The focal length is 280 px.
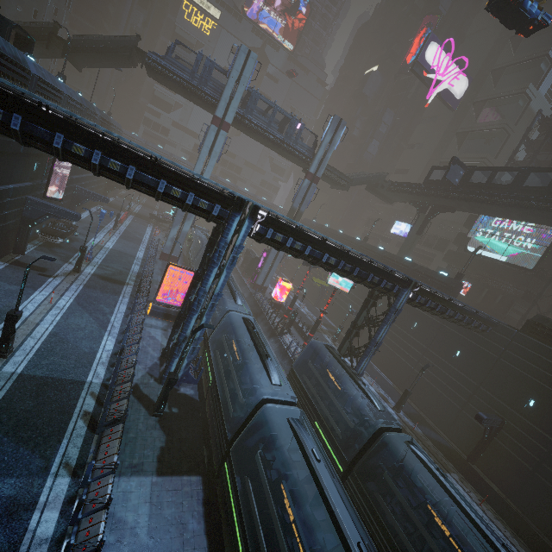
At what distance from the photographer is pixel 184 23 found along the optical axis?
7988 cm

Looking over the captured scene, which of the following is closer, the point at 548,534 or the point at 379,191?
the point at 548,534

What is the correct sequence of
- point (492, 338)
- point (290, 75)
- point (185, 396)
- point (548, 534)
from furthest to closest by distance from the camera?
point (290, 75) → point (492, 338) → point (548, 534) → point (185, 396)

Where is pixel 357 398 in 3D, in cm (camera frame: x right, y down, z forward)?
(526, 788, 1783)

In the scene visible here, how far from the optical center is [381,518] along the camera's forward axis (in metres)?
12.2

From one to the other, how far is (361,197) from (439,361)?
2166 inches

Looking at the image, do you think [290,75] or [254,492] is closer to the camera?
[254,492]

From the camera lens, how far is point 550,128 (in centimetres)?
3547

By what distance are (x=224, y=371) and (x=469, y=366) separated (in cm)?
2454

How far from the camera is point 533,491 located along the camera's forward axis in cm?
2084

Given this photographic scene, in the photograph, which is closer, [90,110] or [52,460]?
[52,460]

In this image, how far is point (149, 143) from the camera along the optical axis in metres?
66.2

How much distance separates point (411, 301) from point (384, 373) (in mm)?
17194

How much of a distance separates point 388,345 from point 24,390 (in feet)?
113

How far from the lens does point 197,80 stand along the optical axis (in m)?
31.9

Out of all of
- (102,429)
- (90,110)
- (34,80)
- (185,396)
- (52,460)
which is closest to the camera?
(52,460)

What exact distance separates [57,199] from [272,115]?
26190 mm

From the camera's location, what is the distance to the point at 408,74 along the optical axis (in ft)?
231

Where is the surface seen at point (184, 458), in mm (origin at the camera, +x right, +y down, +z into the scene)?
(-4337, 8613, 13031)

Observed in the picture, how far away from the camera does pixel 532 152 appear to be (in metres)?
36.6

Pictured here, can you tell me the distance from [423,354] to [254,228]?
86.9 ft

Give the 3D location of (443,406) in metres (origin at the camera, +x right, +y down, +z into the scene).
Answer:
(16.92, 13.18, 27.84)

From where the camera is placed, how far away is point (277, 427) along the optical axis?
12.2 metres
